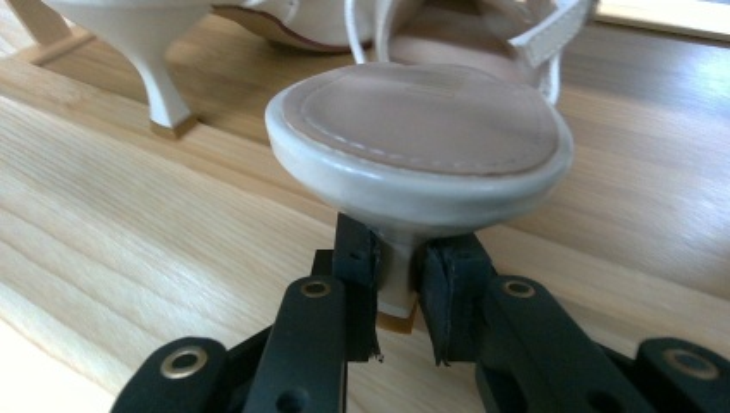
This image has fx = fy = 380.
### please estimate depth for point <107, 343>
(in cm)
11.8 cm

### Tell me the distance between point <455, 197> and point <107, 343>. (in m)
0.119 m

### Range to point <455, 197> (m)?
0.069 m

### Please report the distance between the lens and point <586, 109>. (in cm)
18.0 cm

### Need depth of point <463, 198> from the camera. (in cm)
6.9 cm

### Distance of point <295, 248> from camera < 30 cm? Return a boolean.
true

